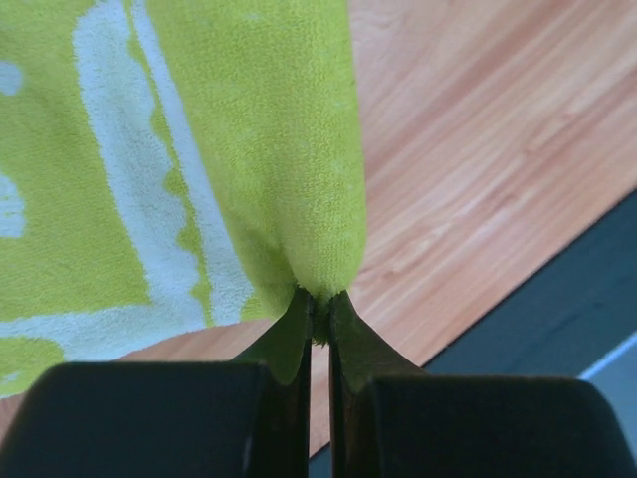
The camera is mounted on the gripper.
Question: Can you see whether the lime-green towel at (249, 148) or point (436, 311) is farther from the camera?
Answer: Point (436, 311)

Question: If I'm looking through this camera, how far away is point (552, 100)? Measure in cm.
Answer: Roughly 18.3 cm

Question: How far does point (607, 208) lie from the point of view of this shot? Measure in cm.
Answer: Roughly 22.5 cm

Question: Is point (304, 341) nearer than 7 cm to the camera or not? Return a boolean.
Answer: False

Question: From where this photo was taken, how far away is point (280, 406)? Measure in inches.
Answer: Roughly 1.8 in

